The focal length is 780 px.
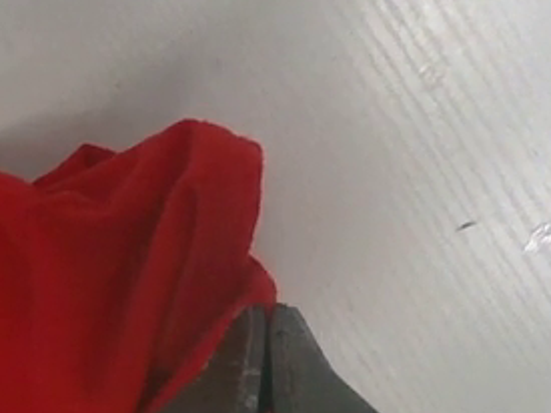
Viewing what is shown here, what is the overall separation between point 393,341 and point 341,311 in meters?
0.02

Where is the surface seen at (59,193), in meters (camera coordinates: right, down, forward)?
(-0.057, -0.003, 0.208)

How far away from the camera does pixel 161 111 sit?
217mm

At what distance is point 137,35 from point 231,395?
13.8 cm

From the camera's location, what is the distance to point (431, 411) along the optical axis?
0.23 metres

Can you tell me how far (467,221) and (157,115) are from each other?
92 millimetres

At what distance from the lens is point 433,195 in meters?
0.22

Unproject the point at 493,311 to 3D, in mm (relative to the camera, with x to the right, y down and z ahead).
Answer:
(64, 31, 227)

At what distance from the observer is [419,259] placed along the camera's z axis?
224mm

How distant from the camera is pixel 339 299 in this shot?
0.23 m

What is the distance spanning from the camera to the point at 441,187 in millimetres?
219

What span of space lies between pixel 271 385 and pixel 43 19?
0.14 m

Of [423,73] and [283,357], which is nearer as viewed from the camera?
[283,357]

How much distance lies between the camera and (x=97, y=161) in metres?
0.21

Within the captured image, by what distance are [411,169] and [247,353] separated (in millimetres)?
116

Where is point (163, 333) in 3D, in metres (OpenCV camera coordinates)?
(-0.027, 0.030, 0.184)

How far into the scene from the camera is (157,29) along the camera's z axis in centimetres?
21.2

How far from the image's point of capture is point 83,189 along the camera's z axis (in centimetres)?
20.7

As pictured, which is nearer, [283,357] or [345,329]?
[283,357]

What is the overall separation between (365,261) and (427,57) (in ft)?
0.20

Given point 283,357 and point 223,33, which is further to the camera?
point 223,33
